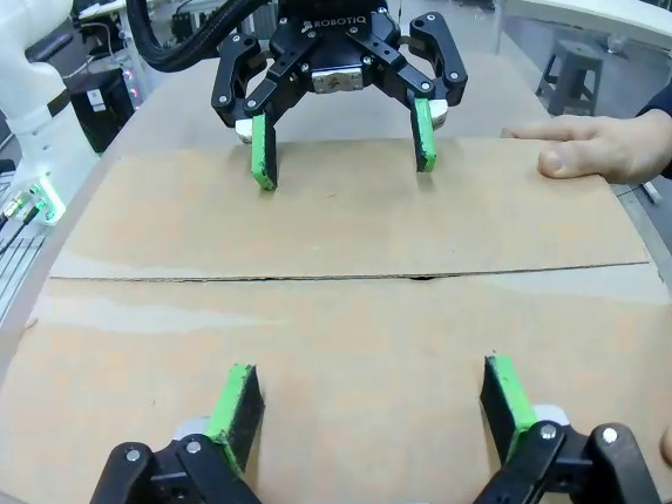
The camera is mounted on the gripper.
Prompt: Is the spot at [119, 90] further back in the scene than the spot at [400, 65]?
[A] No
[B] Yes
Response: B

Prompt: For the spot at [456, 9] and the spot at [325, 131], how much farther from the camera is the first?
[A] 1157.9 cm
[B] 284.4 cm
[C] 454.1 cm
[D] 725.2 cm
Response: B

Prompt: which is deeper the spot at [75, 304] or the spot at [453, 435]
[A] the spot at [75, 304]
[B] the spot at [453, 435]
Response: A

Prompt: The spot at [453, 435] to the spot at [75, 304], how far?
[A] 3.7 cm
[B] 17.3 cm
[C] 1.7 cm
[D] 8.0 cm
Response: B

Prompt: Tell me the distance between the spot at [400, 65] and the spot at [456, 9].
[A] 44.3 cm
[B] 188.3 cm
[C] 91.3 cm
[D] 388.3 cm
Response: D

Prompt: Where along the depth axis is the spot at [368, 388], counting from the camera?
[A] 14.6 cm
[B] 24.4 cm
Response: A

Prompt: What's the distance between the spot at [368, 388] and the spot at [325, 131]?
[A] 38.9 cm
[B] 324.5 cm
[C] 160.1 cm
[D] 79.0 cm
Response: A

